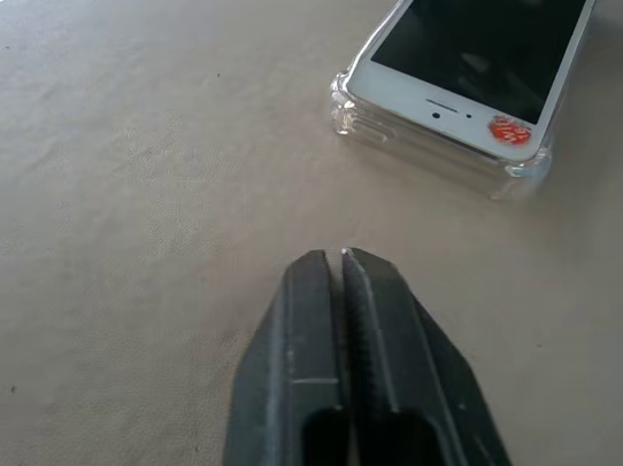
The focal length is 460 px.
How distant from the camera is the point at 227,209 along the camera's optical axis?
117 millimetres

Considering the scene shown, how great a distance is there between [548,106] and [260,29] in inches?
3.94

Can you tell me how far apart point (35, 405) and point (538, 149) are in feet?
0.43

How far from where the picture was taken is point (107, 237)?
108 mm

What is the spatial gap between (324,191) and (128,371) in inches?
2.64

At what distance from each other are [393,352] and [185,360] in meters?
0.05

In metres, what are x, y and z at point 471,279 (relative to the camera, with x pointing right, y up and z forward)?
(0.042, -0.012, 0.120)

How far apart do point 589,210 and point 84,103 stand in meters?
0.15

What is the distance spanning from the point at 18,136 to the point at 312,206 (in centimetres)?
8.4

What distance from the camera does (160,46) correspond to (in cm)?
15.1

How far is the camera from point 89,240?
107mm

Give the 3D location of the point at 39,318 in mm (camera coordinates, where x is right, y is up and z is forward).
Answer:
(-59, -19, 95)

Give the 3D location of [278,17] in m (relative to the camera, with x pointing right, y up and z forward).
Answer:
(-0.012, 0.081, 0.170)

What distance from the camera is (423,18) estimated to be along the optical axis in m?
0.14

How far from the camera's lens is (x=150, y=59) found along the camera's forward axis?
0.15 meters

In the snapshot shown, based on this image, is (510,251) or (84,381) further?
(510,251)

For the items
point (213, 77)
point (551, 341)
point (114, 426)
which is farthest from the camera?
point (213, 77)

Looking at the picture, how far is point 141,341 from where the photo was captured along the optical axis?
3.72 inches

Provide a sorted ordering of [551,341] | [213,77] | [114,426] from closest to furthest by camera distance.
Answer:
[114,426] < [551,341] < [213,77]

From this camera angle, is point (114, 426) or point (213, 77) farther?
point (213, 77)

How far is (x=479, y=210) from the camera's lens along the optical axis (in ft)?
0.43

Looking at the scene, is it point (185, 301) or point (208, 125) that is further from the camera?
point (208, 125)

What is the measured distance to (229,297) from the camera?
0.338ft
